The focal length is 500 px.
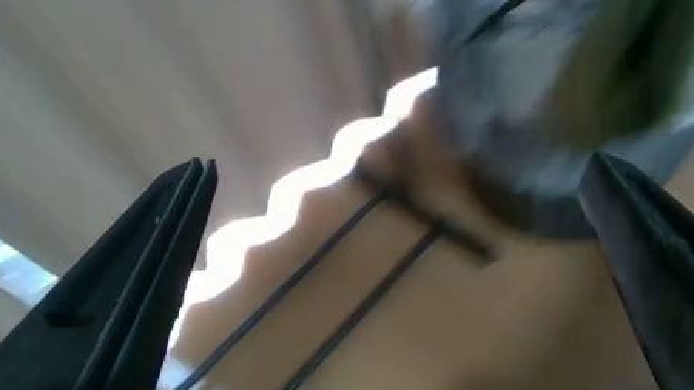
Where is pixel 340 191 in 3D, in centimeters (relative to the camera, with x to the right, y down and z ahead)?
(-1.4, -0.7, 115.2)

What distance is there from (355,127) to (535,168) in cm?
50.0

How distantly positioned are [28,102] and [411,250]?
0.69 m

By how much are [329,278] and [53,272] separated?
49.0 cm

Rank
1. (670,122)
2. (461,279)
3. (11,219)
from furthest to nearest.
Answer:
(461,279) → (11,219) → (670,122)

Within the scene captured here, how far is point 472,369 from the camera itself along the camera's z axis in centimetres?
85.2

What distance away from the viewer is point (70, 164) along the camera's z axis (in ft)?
2.59

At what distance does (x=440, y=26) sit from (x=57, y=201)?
0.65m

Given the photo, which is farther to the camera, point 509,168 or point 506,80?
point 509,168

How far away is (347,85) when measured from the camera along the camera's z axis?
1.11 m

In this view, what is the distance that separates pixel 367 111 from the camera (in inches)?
47.38

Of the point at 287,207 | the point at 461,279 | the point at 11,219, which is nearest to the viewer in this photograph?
the point at 11,219

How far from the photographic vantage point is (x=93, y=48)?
73.7cm

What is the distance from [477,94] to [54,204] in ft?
2.22

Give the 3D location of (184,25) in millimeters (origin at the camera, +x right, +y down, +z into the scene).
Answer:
(-257, -270, 810)

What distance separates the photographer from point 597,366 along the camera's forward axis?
0.80 meters

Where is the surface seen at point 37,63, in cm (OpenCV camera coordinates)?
(-42.2, -17.9, 70.0)

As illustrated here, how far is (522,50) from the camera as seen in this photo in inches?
25.80

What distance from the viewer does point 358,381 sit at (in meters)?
0.89

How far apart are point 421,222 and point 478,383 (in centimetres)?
34.1

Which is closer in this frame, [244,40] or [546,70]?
[546,70]

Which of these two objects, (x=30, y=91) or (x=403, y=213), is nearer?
(x=30, y=91)

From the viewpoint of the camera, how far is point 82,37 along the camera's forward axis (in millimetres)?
721
